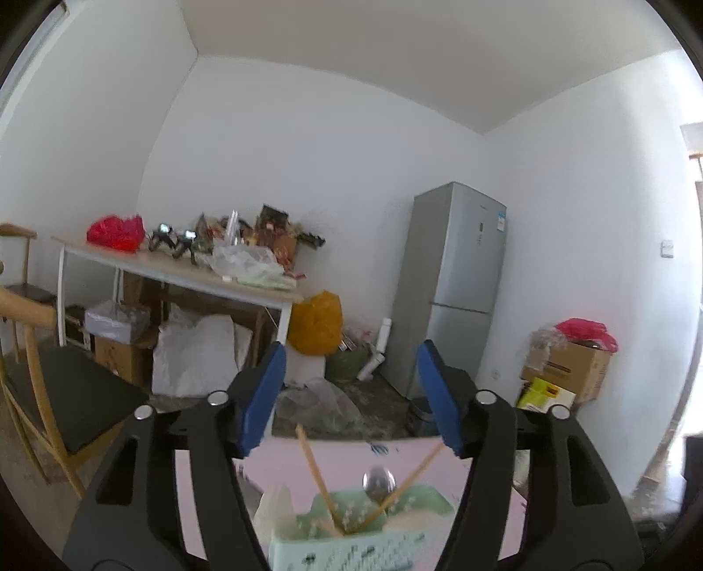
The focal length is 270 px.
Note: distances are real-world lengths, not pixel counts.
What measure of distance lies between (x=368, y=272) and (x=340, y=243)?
0.337 m

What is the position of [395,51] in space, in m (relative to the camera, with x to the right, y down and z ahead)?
(0.363, -1.956, 1.679)

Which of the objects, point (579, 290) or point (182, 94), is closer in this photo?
point (579, 290)

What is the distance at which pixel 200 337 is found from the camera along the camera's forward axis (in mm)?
1239

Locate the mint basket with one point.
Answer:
(351, 551)

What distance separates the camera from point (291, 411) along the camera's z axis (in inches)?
46.89

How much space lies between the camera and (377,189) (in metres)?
2.235

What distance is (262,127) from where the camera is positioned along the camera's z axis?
198.2 centimetres

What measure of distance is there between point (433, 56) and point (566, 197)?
1.554m

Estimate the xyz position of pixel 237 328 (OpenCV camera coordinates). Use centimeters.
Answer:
(-65.1, 27.1, 140.2)

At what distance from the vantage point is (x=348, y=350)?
1.890 m

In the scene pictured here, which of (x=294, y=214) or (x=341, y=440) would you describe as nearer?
(x=341, y=440)

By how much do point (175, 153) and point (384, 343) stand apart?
8.010 feet

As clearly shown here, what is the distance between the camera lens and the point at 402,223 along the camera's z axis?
229.5cm

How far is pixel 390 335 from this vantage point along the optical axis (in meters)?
2.196

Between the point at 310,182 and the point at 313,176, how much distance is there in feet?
0.195

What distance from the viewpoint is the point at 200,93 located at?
1.809 meters

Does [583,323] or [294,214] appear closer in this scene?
[583,323]
